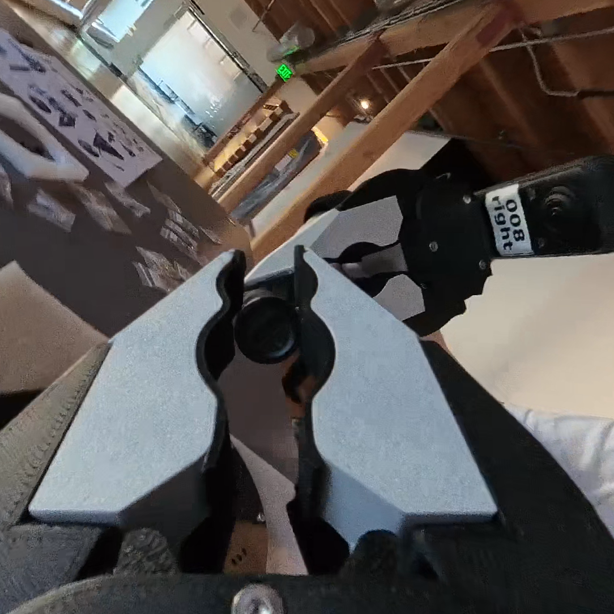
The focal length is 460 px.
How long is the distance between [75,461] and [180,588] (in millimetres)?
29

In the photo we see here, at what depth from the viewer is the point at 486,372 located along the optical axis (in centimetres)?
318.8

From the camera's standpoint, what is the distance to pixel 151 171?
2.714 ft

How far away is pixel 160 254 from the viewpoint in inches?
21.29

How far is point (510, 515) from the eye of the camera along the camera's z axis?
0.219ft

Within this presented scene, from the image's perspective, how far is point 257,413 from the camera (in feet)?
1.45

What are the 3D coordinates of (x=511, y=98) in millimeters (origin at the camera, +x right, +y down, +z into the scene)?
(1807, -1880, 4188)

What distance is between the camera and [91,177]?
0.55 metres

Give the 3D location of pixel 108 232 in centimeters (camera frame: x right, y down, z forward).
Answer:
(-21.3, -8.1, 46.7)

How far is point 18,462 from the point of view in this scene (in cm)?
6.8

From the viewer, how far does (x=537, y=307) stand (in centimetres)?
322.7

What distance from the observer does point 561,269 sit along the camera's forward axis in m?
3.27

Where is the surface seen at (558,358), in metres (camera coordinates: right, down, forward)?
(1.507, 0.303, 2.915)
